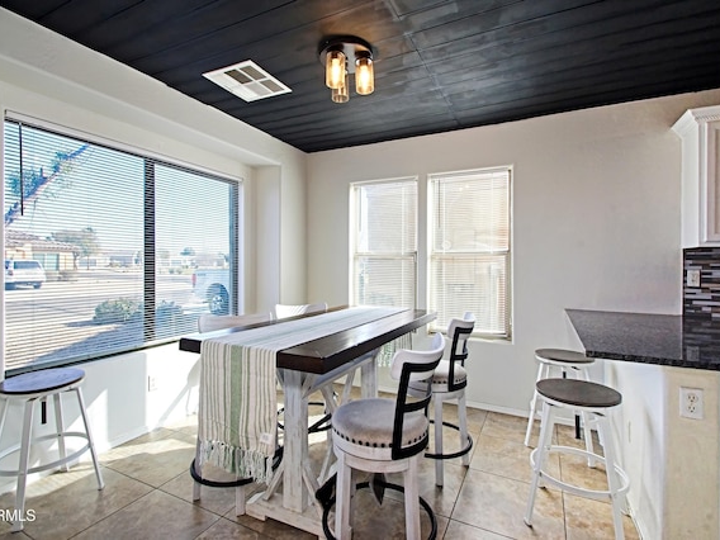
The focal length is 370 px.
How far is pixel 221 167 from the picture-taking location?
3656 mm

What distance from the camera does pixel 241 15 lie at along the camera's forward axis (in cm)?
193

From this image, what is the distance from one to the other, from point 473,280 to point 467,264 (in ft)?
0.56

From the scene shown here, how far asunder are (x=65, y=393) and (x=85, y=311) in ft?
1.80

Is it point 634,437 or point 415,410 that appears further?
point 634,437

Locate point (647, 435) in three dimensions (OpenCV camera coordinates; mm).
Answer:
(1385, 798, 1844)

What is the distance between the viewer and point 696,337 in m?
1.94

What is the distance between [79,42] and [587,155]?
3.65m

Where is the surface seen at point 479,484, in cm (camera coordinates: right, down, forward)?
(73, 131, 231)

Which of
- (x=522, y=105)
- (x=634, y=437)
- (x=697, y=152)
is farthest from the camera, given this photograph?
(x=522, y=105)

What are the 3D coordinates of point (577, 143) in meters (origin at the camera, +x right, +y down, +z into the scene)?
(1.79, -1.04, 3.13)

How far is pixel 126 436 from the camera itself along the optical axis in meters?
2.76

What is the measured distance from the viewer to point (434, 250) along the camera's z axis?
382cm

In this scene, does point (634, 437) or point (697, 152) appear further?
point (697, 152)

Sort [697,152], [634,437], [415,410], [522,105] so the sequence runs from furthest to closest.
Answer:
[522,105], [697,152], [634,437], [415,410]

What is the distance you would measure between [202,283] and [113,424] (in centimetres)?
134

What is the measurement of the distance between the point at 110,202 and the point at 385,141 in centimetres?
257

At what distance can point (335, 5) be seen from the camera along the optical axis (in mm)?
1856

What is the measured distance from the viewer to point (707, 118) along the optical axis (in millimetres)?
2414

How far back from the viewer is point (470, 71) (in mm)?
2514

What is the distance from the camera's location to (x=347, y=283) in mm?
4178

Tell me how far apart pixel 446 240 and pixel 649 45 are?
79.7 inches

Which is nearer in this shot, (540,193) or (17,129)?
(17,129)
